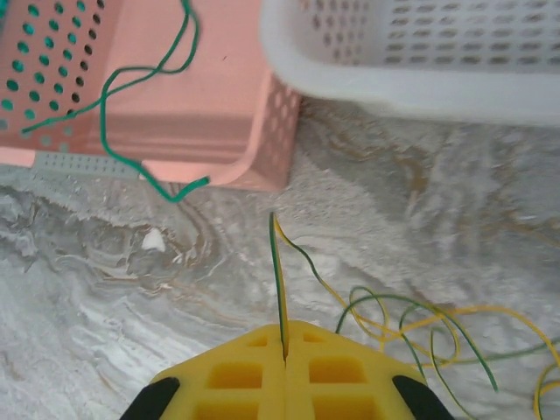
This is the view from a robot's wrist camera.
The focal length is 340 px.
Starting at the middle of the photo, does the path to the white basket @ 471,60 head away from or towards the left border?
away from
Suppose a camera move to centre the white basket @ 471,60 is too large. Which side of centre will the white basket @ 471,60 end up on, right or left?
left
